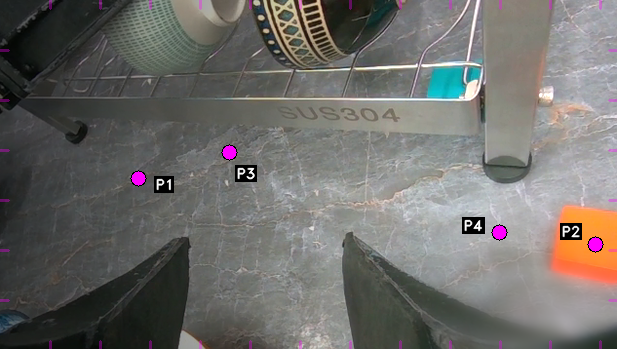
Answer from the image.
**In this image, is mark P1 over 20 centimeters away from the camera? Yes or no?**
yes

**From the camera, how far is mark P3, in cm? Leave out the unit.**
31.8

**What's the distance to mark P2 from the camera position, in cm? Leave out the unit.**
18.6

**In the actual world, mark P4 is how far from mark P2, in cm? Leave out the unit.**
4.5

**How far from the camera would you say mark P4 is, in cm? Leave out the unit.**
22.5

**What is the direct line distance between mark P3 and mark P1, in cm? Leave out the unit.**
9.1

